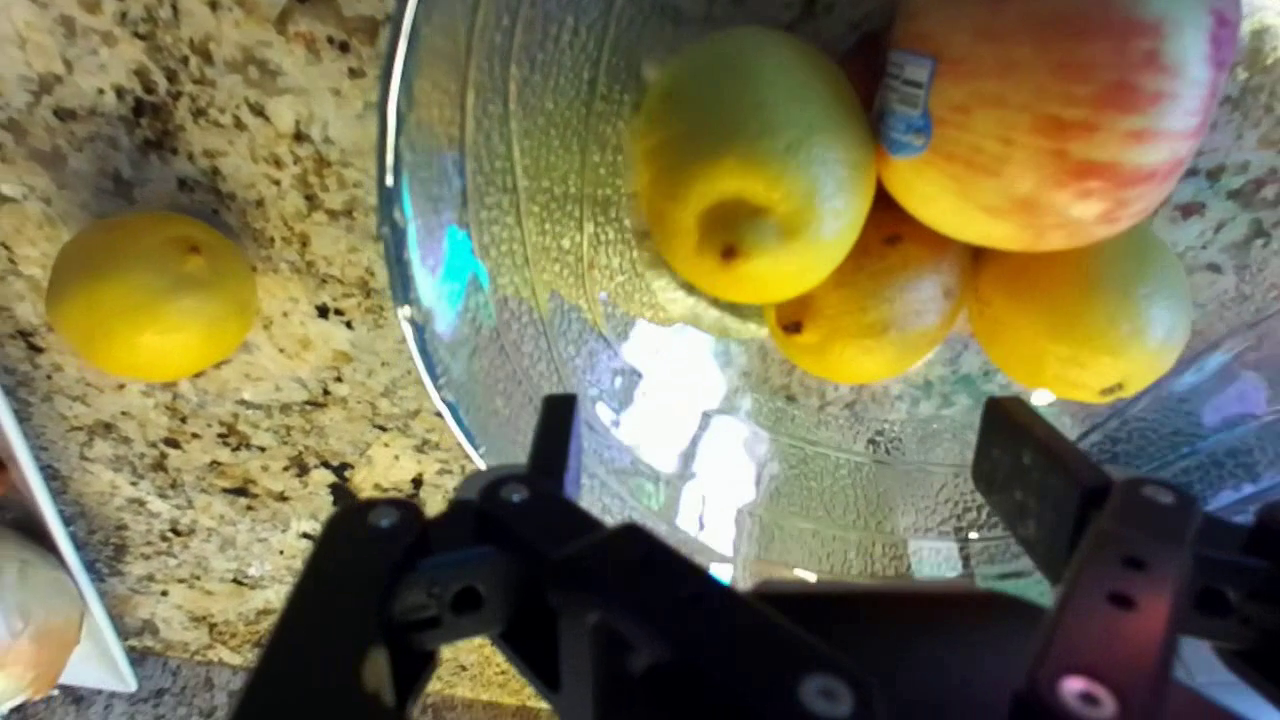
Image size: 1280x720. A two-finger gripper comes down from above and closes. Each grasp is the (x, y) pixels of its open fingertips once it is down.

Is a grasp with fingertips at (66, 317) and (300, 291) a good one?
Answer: Yes

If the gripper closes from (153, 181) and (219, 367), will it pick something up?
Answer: Yes

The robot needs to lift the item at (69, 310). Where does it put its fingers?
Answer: [[48, 199], [271, 353]]

